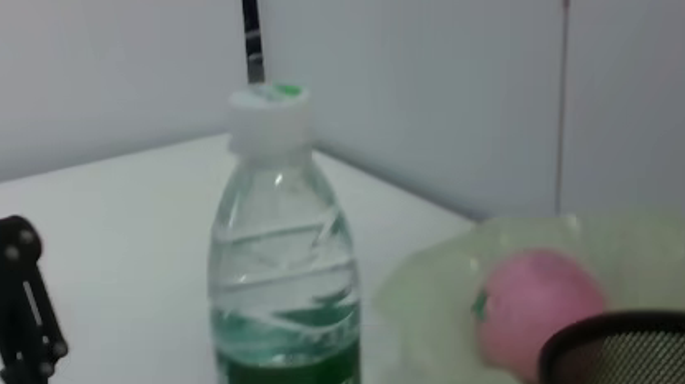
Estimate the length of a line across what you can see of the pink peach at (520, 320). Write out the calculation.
True size: about 6.5 cm
Endpoints: (484, 360), (574, 261)
Size in pixels = sqrt((574 - 484)^2 + (360 - 261)^2) = 134 px
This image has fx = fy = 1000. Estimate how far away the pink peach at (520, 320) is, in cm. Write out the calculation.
Depth = focal length * true size / size in pixels = 1000 * 6.5 / 134 = 48.5 cm
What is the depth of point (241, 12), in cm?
90.3
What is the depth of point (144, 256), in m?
0.695
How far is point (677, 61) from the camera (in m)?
0.518
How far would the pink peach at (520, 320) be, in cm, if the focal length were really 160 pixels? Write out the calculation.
Depth = focal length * true size / size in pixels = 160 * 6.5 / 134 = 7.8 cm
